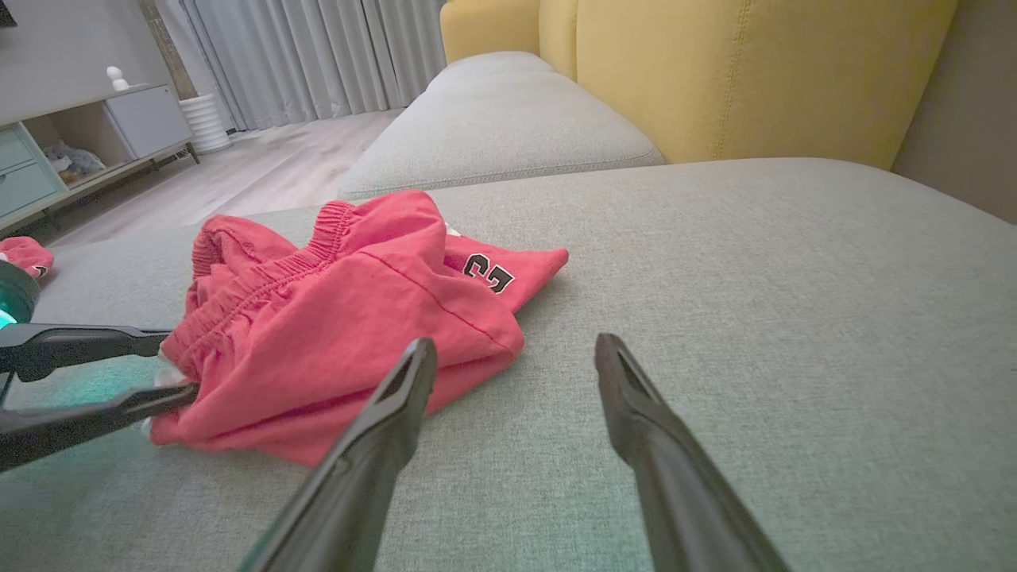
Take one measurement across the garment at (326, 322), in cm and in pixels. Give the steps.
True size ~ 18.2 cm
Endpoints: (186, 303), (521, 349)
Size in the image = sqrt((521 - 186)**2 + (349 - 303)**2) = 338 px
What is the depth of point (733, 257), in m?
0.26
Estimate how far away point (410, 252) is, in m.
0.18
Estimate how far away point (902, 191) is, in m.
0.33
